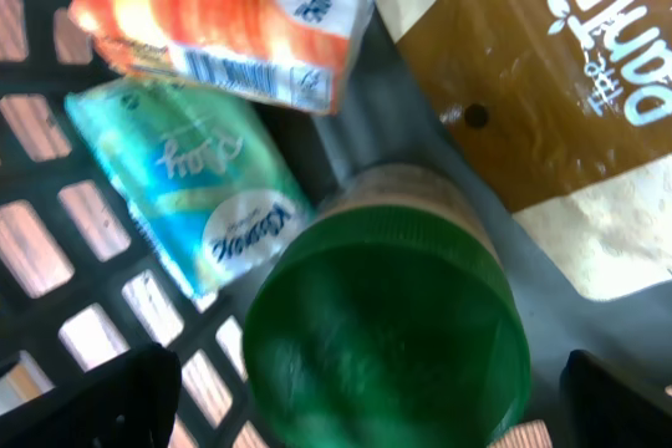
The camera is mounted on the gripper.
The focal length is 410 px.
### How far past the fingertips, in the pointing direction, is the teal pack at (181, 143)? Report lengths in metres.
0.058

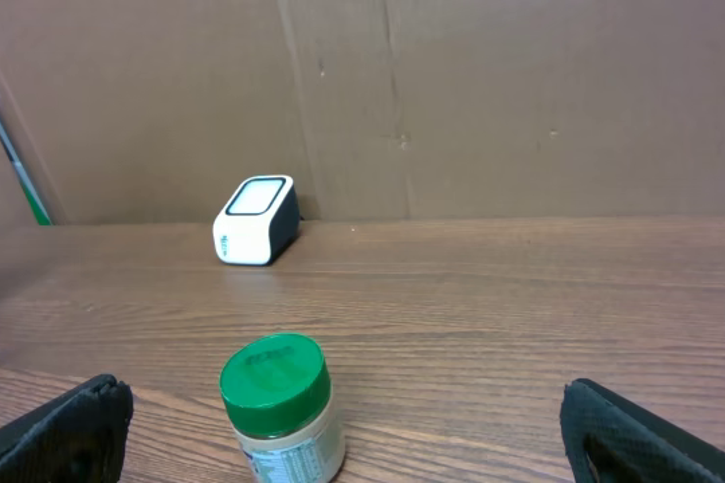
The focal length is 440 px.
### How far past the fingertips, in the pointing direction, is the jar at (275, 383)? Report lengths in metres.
0.125

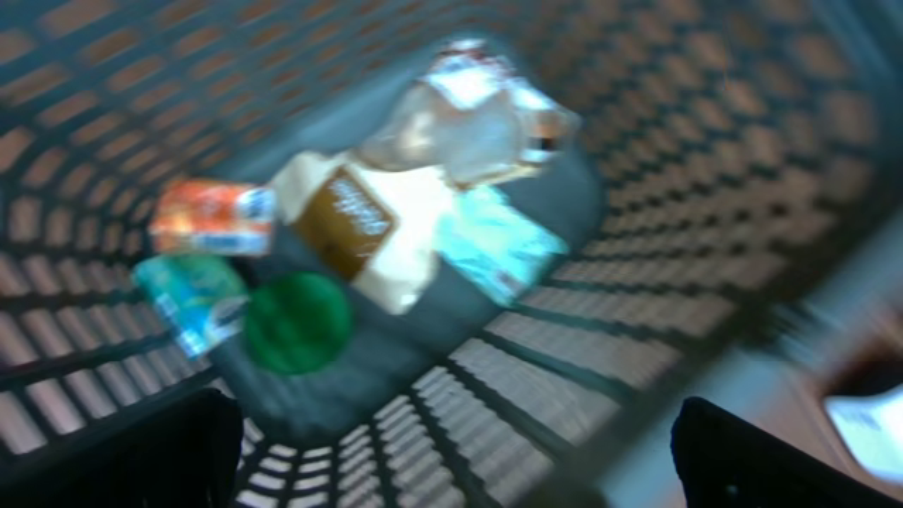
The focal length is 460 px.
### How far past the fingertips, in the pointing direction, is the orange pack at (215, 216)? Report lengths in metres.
0.233

